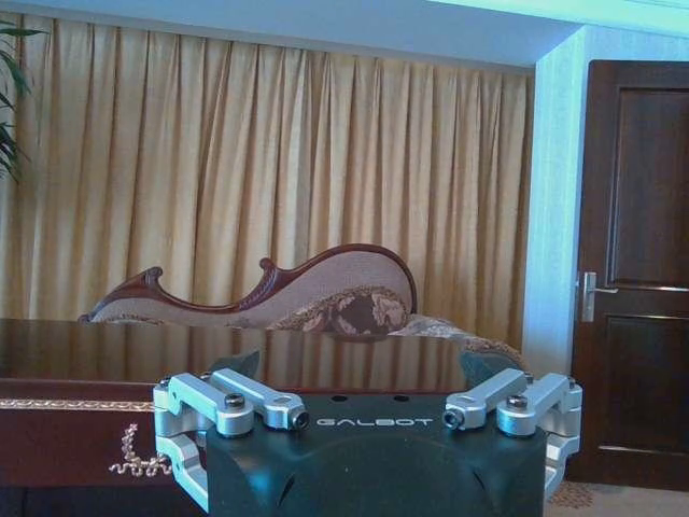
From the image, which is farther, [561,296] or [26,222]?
[26,222]

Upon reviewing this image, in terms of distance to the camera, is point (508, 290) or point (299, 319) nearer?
point (299, 319)

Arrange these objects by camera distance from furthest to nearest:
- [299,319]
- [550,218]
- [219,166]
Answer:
[219,166], [550,218], [299,319]

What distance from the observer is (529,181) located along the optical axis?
297.8 centimetres

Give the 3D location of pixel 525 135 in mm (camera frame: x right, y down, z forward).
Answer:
(1322, -899, 2986)

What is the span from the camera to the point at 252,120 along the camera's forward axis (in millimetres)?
2733

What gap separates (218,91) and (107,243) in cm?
119.6

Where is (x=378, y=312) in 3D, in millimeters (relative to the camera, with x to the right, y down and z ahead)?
(180, 242, 1985)

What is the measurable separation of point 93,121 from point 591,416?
10.628 feet

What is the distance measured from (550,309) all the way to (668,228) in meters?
0.65

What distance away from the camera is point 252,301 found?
2197mm

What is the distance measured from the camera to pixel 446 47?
8.183 feet

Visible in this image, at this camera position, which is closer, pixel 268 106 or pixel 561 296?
pixel 561 296

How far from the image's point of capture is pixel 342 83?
9.229ft

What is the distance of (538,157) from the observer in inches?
96.27

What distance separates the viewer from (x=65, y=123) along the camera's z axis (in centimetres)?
257.0

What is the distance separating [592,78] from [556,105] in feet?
1.04

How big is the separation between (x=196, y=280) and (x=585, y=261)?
7.234 ft

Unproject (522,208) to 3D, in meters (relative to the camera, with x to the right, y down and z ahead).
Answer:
(1.285, -0.373, 2.961)

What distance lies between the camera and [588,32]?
2.14 m

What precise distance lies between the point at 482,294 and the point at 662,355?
112.7 centimetres

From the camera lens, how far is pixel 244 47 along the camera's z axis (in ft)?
8.92

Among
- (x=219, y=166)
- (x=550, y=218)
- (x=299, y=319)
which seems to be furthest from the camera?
(x=219, y=166)
